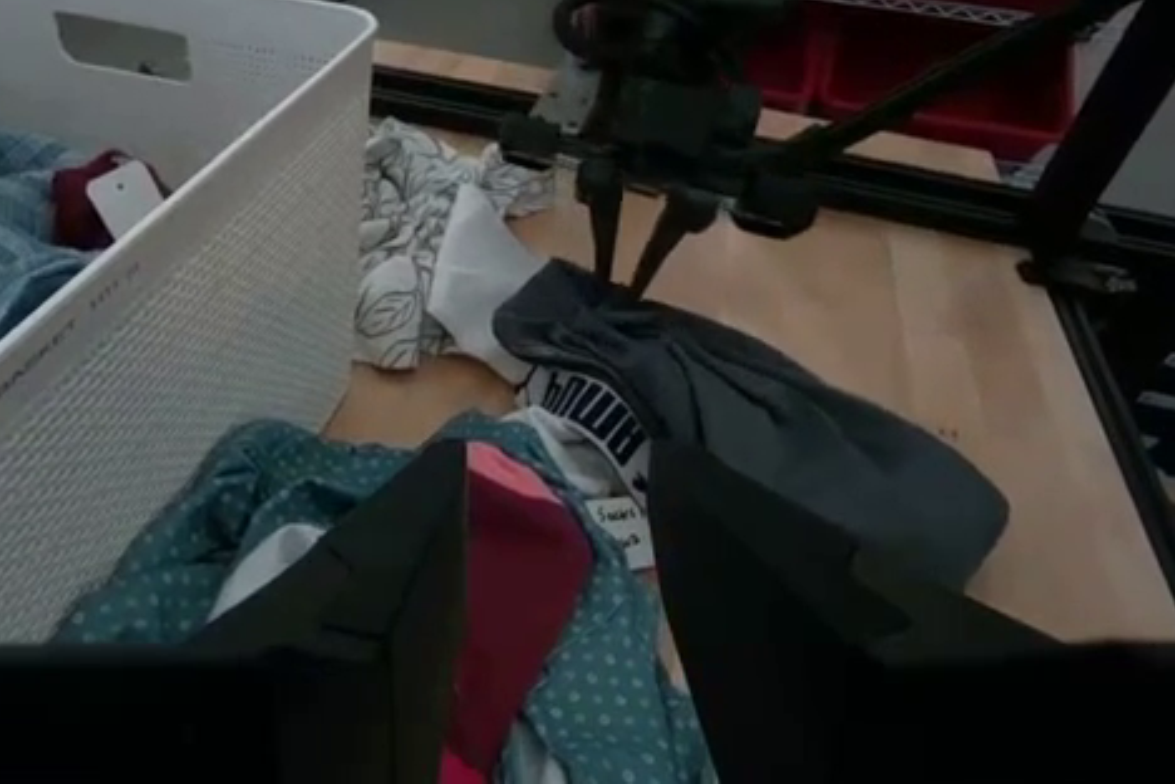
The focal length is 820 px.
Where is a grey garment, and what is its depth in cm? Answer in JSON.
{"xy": [719, 395], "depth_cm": 40.6}
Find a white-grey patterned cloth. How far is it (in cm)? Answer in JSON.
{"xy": [418, 169], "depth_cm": 60.9}
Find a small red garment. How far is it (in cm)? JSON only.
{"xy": [76, 222], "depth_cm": 33.4}
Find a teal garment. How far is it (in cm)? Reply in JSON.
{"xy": [277, 478], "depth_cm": 33.2}
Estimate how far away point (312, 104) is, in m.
0.314
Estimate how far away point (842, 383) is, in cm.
54.3
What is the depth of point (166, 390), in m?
0.272
